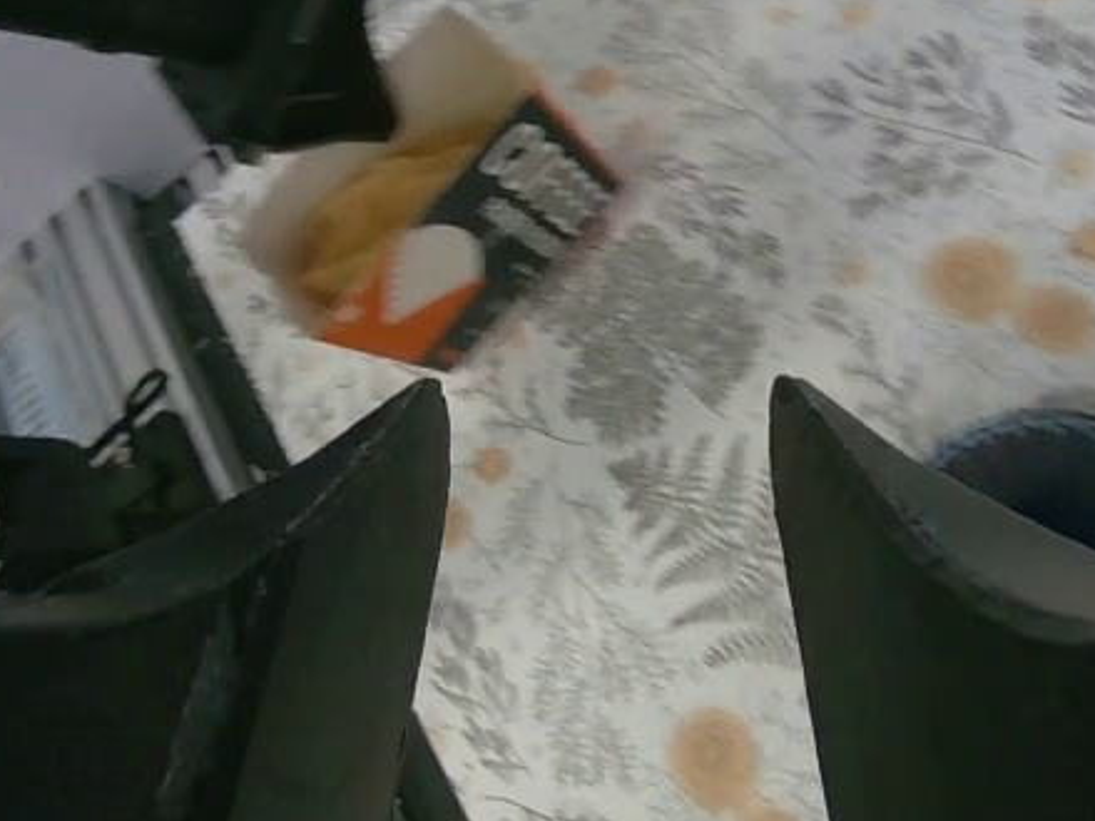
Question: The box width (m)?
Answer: 0.141

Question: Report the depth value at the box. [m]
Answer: 0.431

